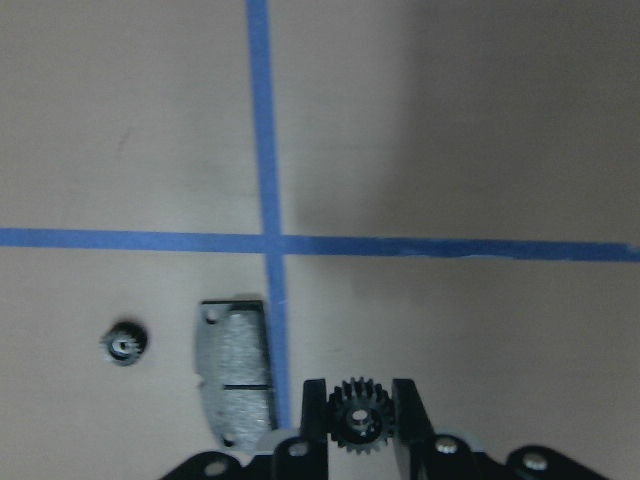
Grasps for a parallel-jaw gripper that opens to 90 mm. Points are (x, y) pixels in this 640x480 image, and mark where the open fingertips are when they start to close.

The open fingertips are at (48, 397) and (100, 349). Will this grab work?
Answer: No

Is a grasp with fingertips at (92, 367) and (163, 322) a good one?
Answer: Yes

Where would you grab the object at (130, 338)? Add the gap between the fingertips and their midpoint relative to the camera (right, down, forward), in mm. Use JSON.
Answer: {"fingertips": [[105, 366], [143, 317]], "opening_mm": 38, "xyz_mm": [-107, 54, 249]}

